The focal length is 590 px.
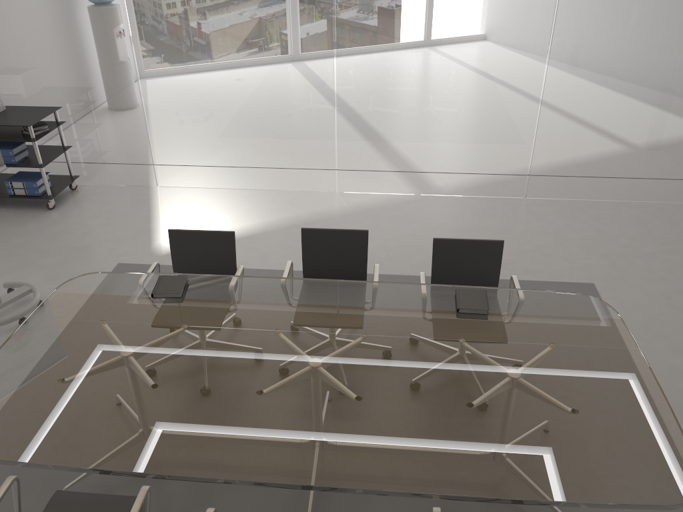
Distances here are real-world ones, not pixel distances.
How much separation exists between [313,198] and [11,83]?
3.13 metres

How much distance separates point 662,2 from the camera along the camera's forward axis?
16.0 ft

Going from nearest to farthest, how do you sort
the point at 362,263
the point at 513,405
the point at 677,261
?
the point at 513,405
the point at 362,263
the point at 677,261

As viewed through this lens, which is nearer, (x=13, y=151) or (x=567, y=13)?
(x=567, y=13)

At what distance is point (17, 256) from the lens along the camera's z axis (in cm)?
499

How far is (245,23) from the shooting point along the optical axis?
207 inches

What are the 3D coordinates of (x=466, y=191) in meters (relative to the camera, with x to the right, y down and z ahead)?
(1.25, -0.65, 5.89)

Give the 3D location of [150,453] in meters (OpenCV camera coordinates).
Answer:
(-0.74, 0.76, 2.29)

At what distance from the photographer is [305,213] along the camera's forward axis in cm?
562

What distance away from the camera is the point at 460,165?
5760 mm

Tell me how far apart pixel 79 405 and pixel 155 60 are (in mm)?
3925

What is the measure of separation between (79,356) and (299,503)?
4.18ft

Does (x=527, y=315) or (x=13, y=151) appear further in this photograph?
(x=13, y=151)

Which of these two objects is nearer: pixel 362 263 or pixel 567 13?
pixel 362 263

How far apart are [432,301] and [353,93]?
2.96 metres

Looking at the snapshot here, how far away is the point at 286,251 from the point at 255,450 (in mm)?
2851

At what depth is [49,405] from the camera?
98.7 inches

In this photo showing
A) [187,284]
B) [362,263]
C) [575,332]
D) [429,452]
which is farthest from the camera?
[362,263]

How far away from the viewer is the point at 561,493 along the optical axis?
2.12 meters

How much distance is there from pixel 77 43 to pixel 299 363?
14.2 ft

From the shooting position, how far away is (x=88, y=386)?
2.61 metres

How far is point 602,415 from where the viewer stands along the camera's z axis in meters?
2.43

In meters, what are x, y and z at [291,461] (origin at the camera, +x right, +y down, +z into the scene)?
(-0.19, 0.78, 2.25)
